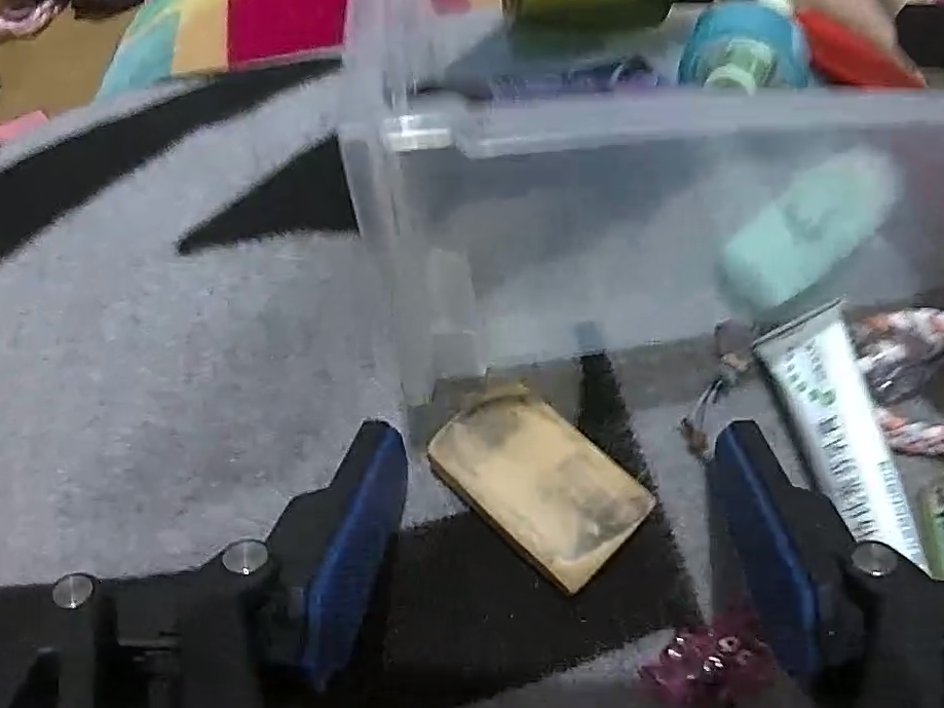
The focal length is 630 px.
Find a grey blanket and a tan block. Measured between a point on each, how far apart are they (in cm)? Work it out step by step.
Grey blanket: at (150, 351), depth: about 12.0 cm
Tan block: at (542, 493), depth: about 11.0 cm
Gap in the image plane: about 9.3 cm
Depth gap = 12.0 - 11.0 = 1.0 cm
Total distance = sqrt(gap in the image plane^2 + depth gap^2) = sqrt(9.3^2 + 1.0^2) = 9.4 cm
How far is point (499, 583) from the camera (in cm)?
10.8
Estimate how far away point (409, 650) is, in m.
0.10
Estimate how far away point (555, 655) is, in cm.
10.1
